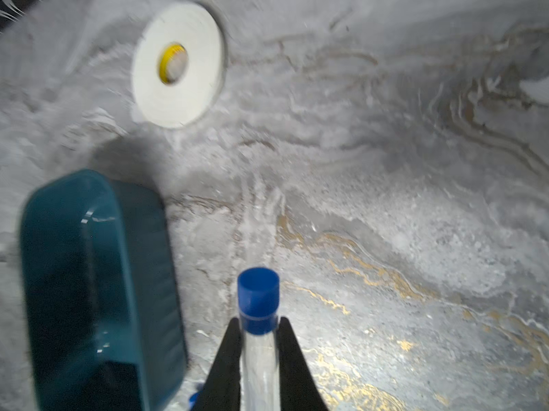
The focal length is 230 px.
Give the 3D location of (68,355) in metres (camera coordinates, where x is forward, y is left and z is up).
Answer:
(0.261, 0.241, -0.164)

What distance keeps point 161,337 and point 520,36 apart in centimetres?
35.3

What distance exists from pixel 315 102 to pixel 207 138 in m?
0.12

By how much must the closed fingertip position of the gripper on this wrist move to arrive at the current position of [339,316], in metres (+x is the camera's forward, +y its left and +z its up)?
(0.103, -0.058, -0.038)

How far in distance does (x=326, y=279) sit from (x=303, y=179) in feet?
0.28

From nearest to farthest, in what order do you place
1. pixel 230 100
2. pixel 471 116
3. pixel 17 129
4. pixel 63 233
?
pixel 471 116
pixel 230 100
pixel 63 233
pixel 17 129

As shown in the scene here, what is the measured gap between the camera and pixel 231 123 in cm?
23.1

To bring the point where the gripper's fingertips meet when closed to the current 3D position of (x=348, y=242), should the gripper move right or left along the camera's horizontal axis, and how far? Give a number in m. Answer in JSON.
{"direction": "right", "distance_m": 0.065}

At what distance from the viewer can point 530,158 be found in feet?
0.52

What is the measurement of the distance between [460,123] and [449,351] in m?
0.15

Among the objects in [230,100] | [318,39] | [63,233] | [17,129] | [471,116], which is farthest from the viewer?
[17,129]

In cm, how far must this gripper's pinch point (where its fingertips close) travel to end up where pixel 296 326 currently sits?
12.8

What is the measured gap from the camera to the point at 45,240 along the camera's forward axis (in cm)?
26.0

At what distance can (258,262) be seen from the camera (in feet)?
0.73

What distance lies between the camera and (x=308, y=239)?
207mm

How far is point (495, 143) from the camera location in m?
0.17

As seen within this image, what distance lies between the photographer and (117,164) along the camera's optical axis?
0.28 m

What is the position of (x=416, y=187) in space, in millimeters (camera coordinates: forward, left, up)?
(180, -107, 13)

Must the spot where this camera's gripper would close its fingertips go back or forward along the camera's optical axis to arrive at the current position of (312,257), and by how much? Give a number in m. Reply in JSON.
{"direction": "forward", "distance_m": 0.110}

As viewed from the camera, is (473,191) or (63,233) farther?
(63,233)

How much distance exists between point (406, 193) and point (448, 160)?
3.5 cm

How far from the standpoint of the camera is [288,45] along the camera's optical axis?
211 millimetres

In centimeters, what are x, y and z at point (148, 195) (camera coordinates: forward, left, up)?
(24.0, 13.6, 1.1)

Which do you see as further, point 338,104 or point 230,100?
point 230,100

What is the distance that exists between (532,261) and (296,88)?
0.21 metres

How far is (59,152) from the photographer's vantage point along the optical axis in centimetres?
32.3

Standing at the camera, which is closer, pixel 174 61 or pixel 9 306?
pixel 174 61
